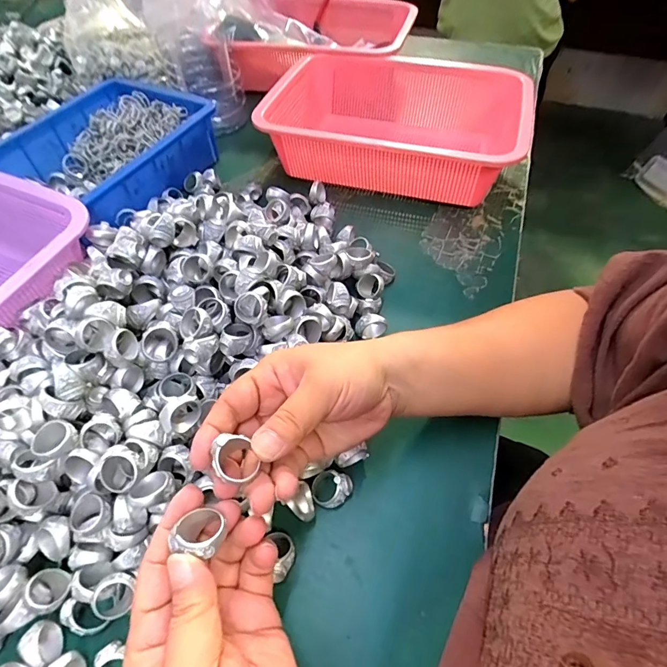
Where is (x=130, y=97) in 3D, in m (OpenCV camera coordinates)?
(-0.257, -0.297, 0.525)

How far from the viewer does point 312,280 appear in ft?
1.221

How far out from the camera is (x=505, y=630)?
19.7 centimetres

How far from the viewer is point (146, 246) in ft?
1.094

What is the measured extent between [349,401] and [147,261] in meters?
0.204

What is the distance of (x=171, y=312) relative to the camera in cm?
32.7

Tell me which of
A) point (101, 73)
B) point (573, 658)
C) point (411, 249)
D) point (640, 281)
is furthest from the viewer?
point (101, 73)

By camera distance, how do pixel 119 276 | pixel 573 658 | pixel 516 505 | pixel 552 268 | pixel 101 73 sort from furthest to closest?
pixel 552 268
pixel 101 73
pixel 119 276
pixel 516 505
pixel 573 658

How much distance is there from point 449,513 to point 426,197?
347 millimetres

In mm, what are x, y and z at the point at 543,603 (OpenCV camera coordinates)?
(98, 126, 194)

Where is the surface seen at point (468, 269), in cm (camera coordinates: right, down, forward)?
(14.1, -6.7, 43.7)

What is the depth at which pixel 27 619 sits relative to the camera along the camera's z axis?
24.7 cm

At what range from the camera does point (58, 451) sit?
267mm

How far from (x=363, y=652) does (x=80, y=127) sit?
633 millimetres

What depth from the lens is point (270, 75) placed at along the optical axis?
2.055 ft

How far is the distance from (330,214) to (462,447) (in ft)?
0.911

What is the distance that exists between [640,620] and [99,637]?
29.1cm

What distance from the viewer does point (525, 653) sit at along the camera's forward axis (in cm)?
18.2

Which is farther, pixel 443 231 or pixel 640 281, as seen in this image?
pixel 443 231

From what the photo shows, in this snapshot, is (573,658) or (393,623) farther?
(393,623)

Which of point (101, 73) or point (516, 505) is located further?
point (101, 73)

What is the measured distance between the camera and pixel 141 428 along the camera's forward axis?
28.3cm

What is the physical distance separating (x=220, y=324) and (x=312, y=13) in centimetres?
61.6
